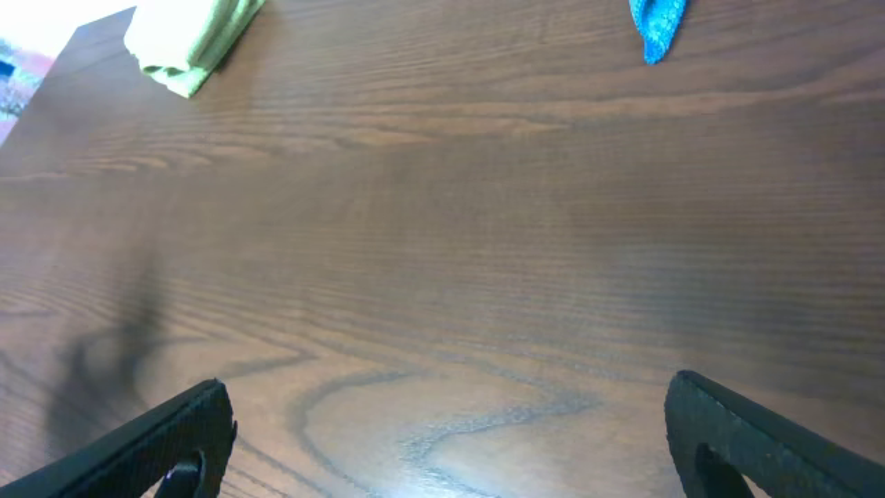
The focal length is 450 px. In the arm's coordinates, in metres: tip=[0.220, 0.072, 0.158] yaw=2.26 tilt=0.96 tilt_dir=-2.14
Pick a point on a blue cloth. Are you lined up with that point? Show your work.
Blue cloth: pixel (661, 33)
Where the gripper would land if it went straight down: (570, 446)
Gap right in the image ≈ 0.093 m
Gap up in the image ≈ 0.247 m
Image right, in the arm's axes = (cos(yaw), sin(yaw)) = (cos(2.26), sin(2.26)) = (-0.636, 0.772)
Image up, in the arm's axes = (-sin(yaw), cos(yaw)) = (-0.772, -0.636)
Move = gap right × image right + gap up × image up = 0.093 × (-0.636, 0.772) + 0.247 × (-0.772, -0.636) = (-0.250, -0.085) m
New position = tip + move = (0.220, 0.072) + (-0.250, -0.085) = (-0.030, -0.013) m
Length of the move = √((-0.250)² + (-0.085)²) = 0.264 m
Lined up (within 0.02 m)? 0.264 ≥ 0.02, so no
